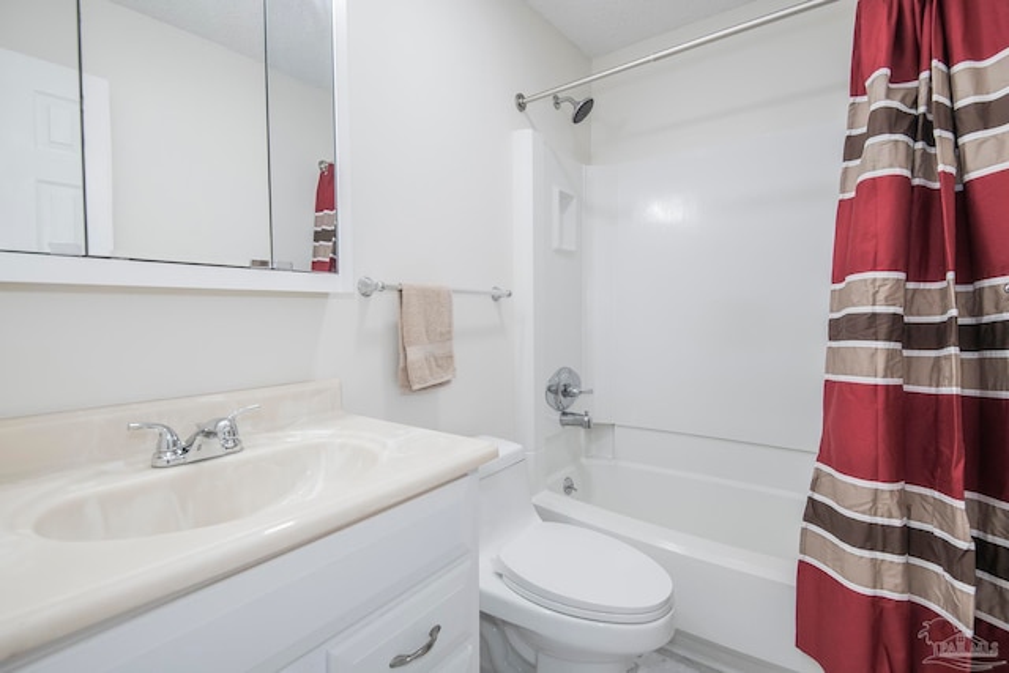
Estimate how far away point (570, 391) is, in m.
1.956
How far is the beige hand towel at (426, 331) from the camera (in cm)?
134.1
